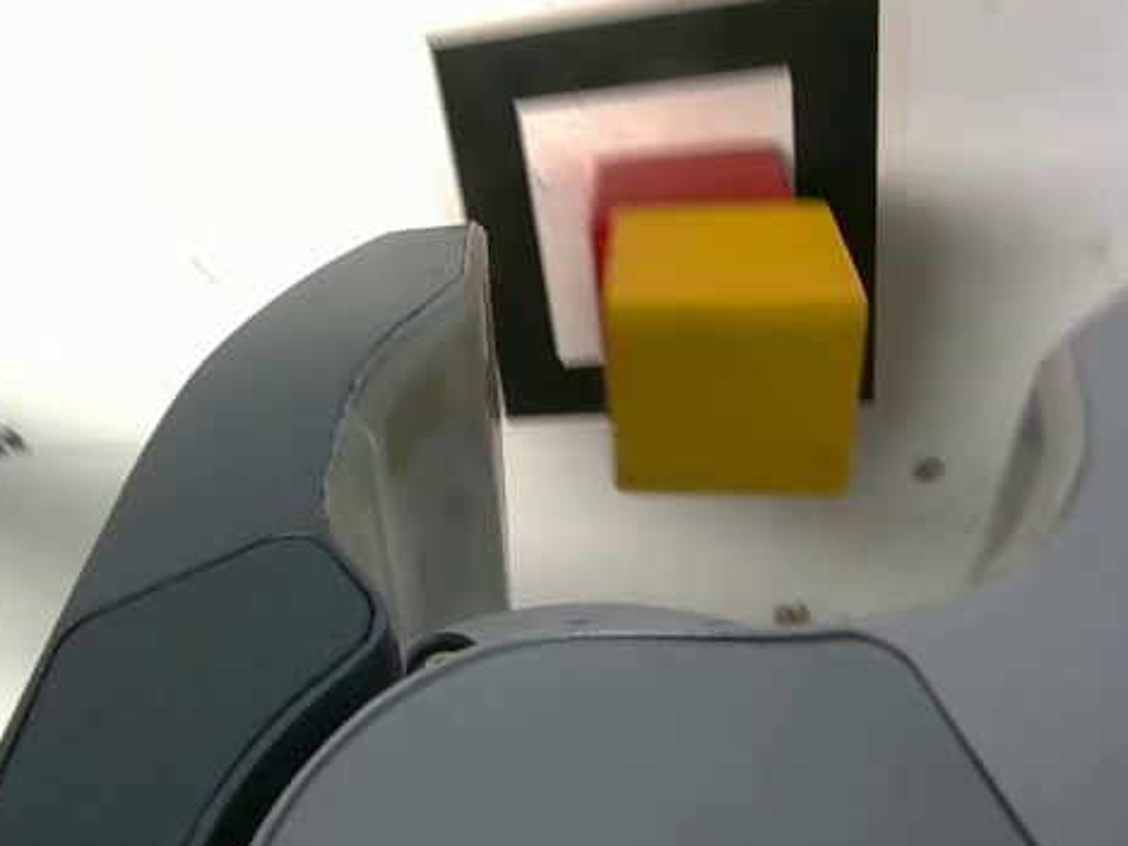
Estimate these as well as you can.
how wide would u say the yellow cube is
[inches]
1.6 in
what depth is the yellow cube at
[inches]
6.2 in
